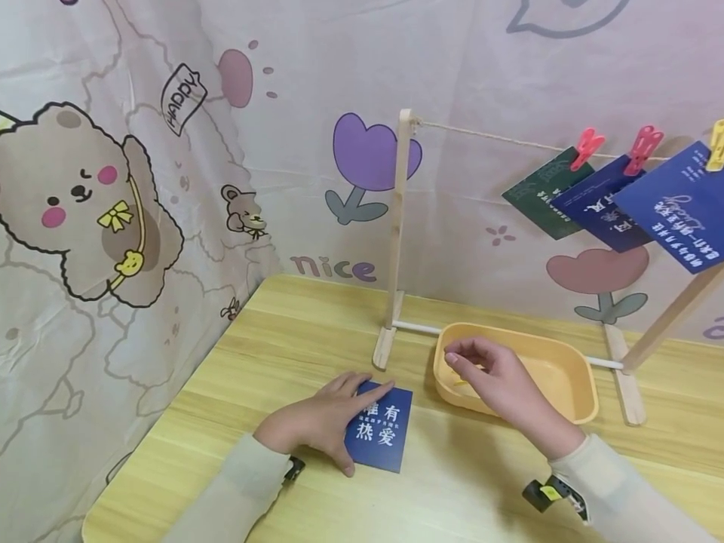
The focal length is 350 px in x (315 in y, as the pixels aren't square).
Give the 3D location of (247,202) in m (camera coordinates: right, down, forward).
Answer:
(-0.221, -0.148, 0.668)

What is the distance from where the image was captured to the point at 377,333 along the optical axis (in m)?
0.70

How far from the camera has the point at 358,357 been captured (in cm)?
66.5

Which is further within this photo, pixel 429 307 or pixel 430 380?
pixel 429 307

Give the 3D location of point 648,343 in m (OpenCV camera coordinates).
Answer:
(0.455, 0.128, 0.567)

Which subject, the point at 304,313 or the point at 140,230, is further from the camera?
the point at 304,313

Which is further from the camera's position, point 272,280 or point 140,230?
point 272,280

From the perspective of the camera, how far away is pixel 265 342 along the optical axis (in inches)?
27.67

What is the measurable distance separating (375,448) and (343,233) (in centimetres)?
42.7

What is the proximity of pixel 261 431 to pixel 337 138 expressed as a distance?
485mm

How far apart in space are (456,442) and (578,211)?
0.41 meters

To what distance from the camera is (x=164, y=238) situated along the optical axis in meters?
0.53

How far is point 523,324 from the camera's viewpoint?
2.367ft

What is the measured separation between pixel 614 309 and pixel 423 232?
409mm

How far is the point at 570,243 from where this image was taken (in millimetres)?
579

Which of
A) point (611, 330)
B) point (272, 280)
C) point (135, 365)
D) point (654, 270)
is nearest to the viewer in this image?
point (135, 365)

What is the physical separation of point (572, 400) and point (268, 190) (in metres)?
0.67

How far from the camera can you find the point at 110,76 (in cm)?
41.0

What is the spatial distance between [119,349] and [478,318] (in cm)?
62.6

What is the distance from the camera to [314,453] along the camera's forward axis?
1.764 ft

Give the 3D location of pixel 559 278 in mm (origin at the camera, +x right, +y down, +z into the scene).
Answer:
(358, 13, 644)

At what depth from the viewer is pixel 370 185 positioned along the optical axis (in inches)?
23.42

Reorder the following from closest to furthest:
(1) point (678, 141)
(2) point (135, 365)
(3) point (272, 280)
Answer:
(1) point (678, 141) < (2) point (135, 365) < (3) point (272, 280)
